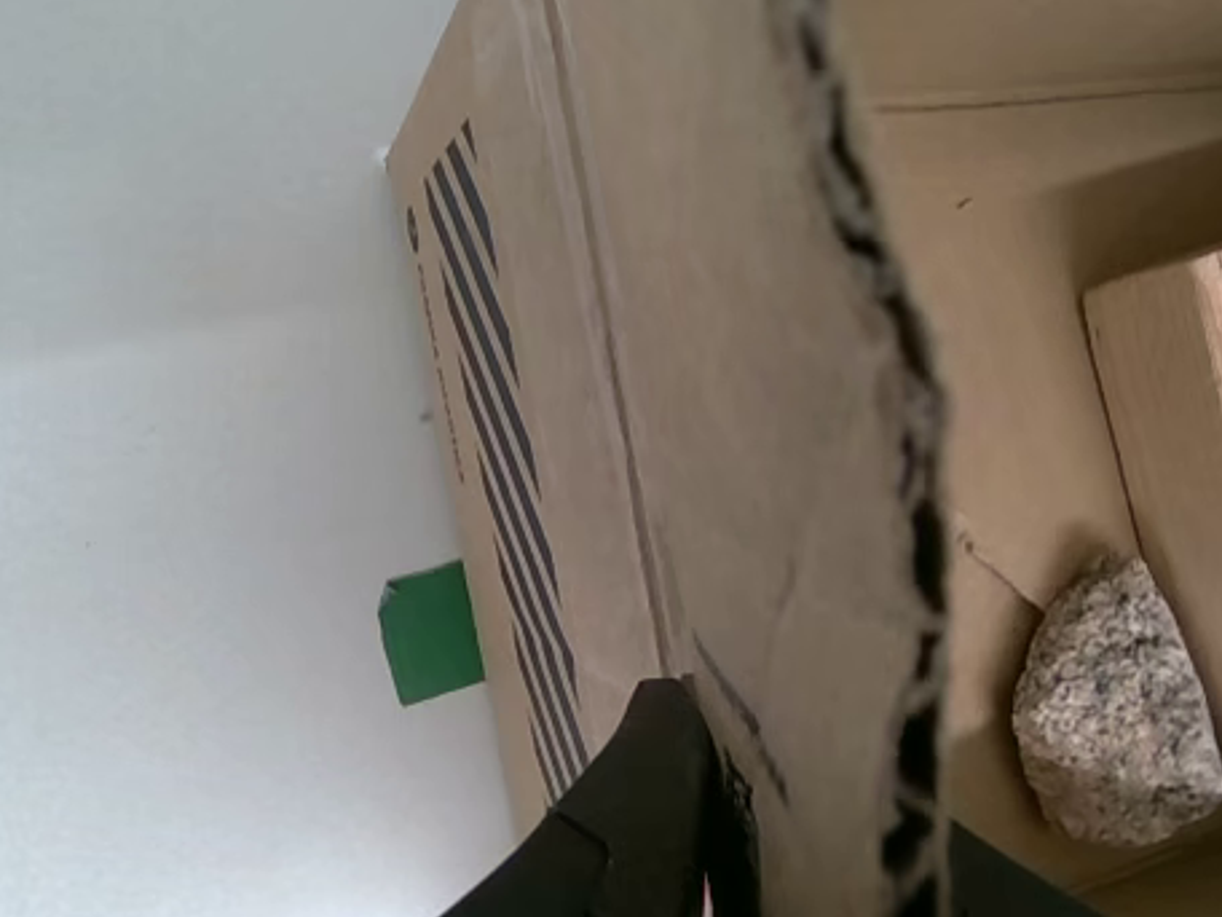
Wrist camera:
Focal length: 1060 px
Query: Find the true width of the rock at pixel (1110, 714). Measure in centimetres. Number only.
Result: 4.2
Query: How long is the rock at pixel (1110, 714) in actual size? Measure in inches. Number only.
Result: 2.4
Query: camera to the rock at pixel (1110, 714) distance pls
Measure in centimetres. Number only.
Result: 23.8
